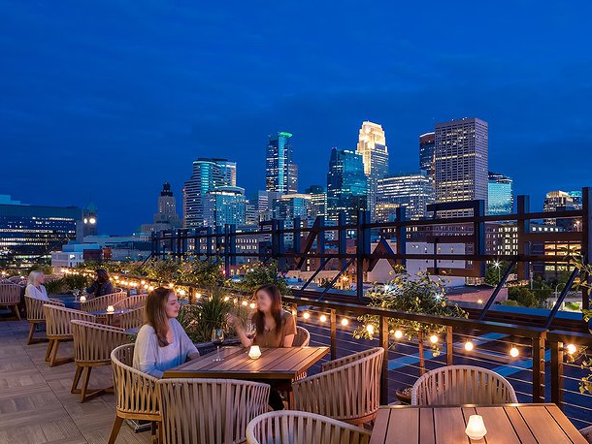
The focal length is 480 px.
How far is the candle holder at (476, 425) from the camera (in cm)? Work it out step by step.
Endpoints: (476, 414), (476, 440)
Physical size ≈ 10.2 cm
Size in pixels = 440 - 414 = 26 px
Distance from the camera = focal length · physical size / size in pixels = 480 · 10.2 / 26 = 188.3 cm
